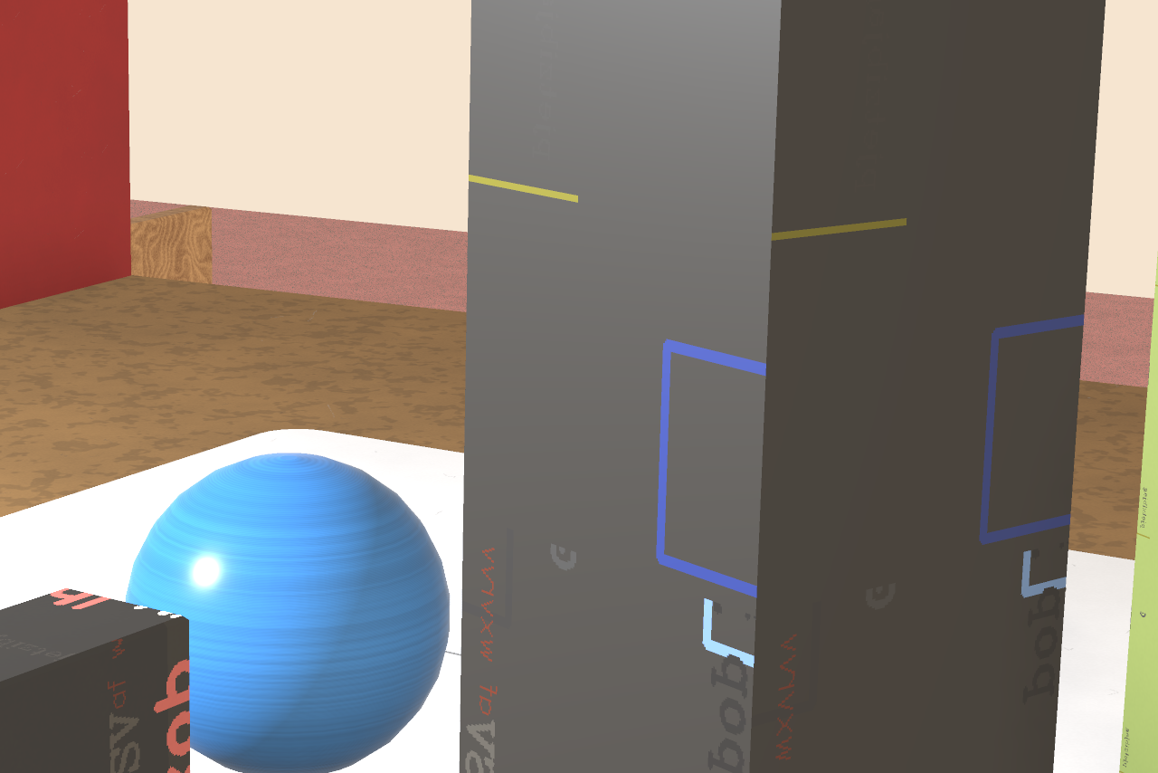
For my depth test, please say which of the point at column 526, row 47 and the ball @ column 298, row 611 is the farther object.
the ball @ column 298, row 611
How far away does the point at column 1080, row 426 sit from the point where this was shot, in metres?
roughly 0.919 m
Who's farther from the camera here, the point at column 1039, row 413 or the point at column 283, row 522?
the point at column 283, row 522
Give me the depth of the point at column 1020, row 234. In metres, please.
roughly 0.379 m
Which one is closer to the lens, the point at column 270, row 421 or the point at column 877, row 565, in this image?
the point at column 877, row 565
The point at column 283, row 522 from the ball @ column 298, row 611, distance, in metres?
roughly 0.019 m
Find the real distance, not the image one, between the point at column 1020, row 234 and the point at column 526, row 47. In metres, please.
roughly 0.078 m
